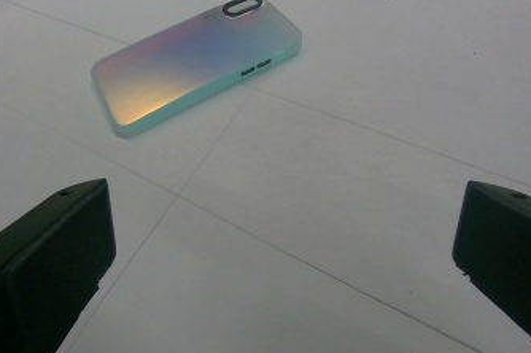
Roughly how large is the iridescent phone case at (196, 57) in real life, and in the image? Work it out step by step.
Actual size ≈ 14.7 cm
Edges: (106, 103), (282, 14)
Size in pixels = √((282 − 106)² + (103 − 14)²) = 197 px
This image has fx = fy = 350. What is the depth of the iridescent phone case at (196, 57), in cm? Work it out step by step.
Depth = focal length × actual size / size in pixels = 350 × 14.7 / 197 = 26.1 cm
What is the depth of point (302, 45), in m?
0.258
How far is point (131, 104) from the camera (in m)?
0.235
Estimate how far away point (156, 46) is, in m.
0.263
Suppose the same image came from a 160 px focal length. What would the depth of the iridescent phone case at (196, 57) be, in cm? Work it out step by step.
Depth = focal length × actual size / size in pixels = 160 × 14.7 / 197 = 11.9 cm
